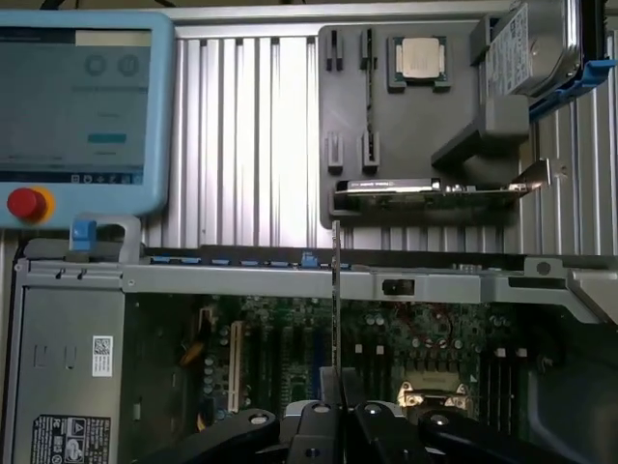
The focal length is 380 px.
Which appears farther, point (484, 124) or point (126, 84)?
point (126, 84)

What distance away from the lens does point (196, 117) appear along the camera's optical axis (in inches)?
16.41

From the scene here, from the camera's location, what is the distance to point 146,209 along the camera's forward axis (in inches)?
14.84

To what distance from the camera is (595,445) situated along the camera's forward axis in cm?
28.3

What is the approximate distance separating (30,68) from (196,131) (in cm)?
18.0

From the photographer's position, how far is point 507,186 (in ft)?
1.024

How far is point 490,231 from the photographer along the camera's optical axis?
40.2 cm

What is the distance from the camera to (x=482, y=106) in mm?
271

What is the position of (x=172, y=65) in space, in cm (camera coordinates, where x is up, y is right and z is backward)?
(18.0, -14.3, -39.7)

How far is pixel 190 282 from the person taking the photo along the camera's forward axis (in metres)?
0.237

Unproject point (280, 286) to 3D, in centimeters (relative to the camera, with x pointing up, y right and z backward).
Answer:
(-3.1, -1.7, -23.5)

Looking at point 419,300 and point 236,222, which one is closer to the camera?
point 419,300

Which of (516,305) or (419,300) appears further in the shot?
(516,305)

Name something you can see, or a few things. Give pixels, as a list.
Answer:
- ram (335,290)

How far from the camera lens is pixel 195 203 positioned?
1.354 feet

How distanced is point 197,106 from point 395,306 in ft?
0.988

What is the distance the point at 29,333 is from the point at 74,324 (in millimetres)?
30

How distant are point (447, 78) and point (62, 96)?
1.314ft
